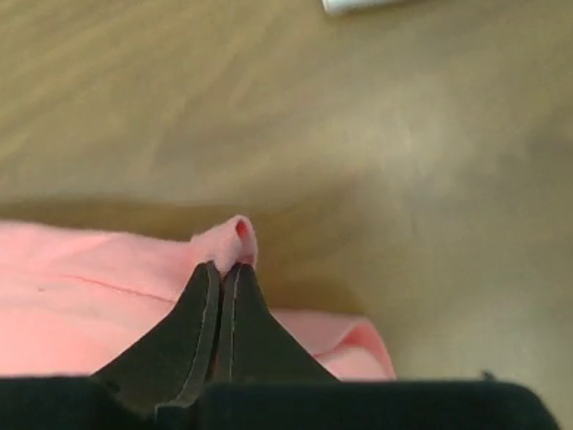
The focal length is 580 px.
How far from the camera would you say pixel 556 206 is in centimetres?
22.1

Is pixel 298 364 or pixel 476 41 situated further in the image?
pixel 476 41

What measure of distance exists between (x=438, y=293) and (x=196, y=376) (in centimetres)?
16.2

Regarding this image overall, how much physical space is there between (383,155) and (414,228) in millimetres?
31

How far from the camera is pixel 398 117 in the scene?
0.736 feet

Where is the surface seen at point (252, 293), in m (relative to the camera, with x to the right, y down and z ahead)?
(-0.007, 0.016, 0.121)

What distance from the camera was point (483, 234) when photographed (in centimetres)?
22.3

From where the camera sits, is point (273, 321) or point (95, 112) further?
point (95, 112)

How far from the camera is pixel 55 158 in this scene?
0.773 ft

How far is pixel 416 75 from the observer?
22.3 centimetres

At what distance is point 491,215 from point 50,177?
17.7cm

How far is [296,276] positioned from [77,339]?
0.291 feet

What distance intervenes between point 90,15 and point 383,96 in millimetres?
124

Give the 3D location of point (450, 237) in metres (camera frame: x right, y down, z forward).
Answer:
(0.062, 0.009, 0.224)

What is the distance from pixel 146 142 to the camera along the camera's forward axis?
0.762 ft

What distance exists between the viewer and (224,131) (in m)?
0.230

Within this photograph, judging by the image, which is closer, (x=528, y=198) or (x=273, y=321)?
(x=273, y=321)

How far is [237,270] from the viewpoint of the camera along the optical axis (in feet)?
0.462

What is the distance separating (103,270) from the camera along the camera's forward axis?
215 millimetres

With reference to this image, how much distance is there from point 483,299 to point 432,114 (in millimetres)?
73

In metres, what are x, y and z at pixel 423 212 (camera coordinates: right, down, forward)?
(0.052, -0.001, 0.225)
